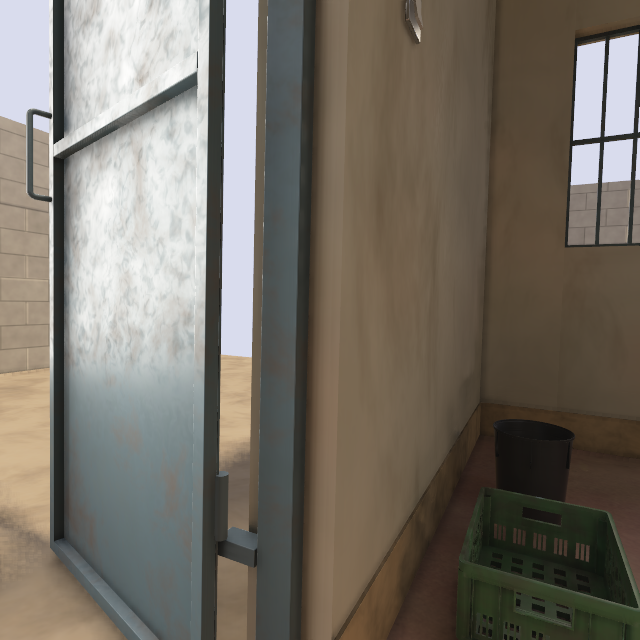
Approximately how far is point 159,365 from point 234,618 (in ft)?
1.877

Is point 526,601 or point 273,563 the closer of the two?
point 273,563

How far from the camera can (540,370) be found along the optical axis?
211.1 centimetres

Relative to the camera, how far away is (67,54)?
104.0 cm

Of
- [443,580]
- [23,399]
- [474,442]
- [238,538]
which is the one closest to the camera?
[238,538]

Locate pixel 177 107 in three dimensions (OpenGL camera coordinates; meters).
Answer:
(-0.236, 0.351, -0.717)

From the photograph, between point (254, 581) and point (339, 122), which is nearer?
point (339, 122)

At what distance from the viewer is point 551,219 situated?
6.797 ft

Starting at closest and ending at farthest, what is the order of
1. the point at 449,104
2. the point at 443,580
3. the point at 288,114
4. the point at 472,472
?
the point at 288,114, the point at 443,580, the point at 449,104, the point at 472,472

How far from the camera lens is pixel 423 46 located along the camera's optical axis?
0.954m

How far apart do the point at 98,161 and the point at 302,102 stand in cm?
56.6

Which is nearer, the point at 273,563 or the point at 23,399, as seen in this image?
the point at 273,563

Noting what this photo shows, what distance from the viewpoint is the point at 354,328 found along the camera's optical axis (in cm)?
66.2

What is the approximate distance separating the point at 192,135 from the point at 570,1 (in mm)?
2240

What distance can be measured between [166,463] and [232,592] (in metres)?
0.441

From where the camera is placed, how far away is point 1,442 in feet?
6.380

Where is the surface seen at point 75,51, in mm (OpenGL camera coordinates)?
(-567, 623, -1007)

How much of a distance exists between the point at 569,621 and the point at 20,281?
167.72 inches

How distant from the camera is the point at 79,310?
3.331ft

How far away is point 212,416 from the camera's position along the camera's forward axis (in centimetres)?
64.8

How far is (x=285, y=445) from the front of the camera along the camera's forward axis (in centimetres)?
61.8

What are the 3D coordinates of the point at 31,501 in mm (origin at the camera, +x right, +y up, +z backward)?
(-930, -585, -1399)

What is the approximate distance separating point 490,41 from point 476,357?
4.838ft
